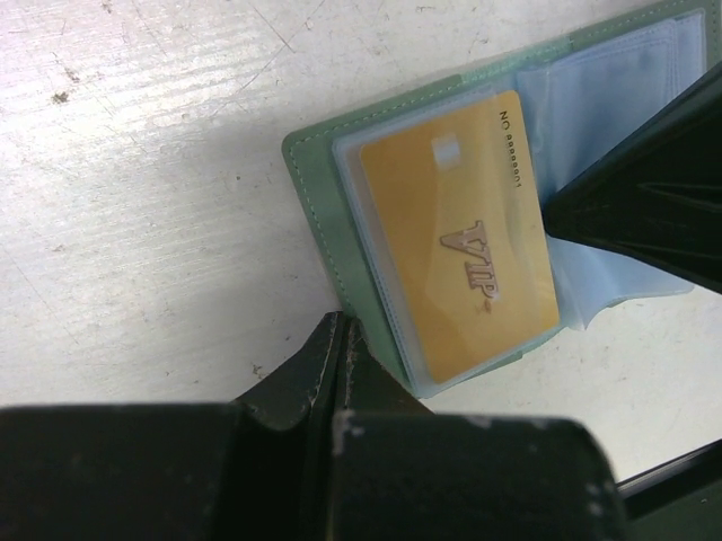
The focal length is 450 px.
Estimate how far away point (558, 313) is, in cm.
17.3
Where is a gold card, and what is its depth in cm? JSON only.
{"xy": [449, 179], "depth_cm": 13.9}
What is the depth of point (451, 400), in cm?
17.5
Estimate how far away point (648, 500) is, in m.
0.234
